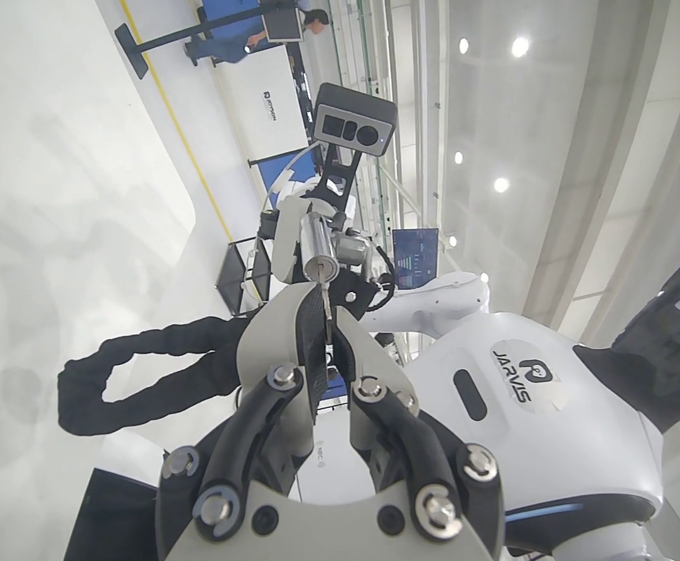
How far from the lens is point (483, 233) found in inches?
221.80

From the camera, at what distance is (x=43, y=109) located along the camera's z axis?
308 millimetres

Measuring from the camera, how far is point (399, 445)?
70mm

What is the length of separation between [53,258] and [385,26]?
6.075 metres

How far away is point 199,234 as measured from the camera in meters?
2.339

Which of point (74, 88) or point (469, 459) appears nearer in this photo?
point (469, 459)

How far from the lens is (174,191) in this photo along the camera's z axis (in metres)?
0.582

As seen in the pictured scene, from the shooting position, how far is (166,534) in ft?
0.181

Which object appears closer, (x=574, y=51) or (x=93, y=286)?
(x=93, y=286)

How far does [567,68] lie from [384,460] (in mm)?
5133

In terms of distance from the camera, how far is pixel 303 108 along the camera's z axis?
4192 millimetres

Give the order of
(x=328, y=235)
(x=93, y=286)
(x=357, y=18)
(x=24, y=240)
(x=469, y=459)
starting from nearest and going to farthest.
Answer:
1. (x=469, y=459)
2. (x=328, y=235)
3. (x=24, y=240)
4. (x=93, y=286)
5. (x=357, y=18)

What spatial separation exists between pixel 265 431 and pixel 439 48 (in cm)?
586.2

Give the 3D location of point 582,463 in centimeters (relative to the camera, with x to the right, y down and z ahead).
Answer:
(24.1, 18.0, 27.4)

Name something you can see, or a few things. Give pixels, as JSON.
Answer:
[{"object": "small metal key", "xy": [326, 304]}, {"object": "cable lock", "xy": [315, 249]}]

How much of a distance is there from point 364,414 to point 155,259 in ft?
1.565

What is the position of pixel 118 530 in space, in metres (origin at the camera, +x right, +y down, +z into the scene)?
(-0.578, 0.647, 0.661)

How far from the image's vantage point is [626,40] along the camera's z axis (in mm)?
3100
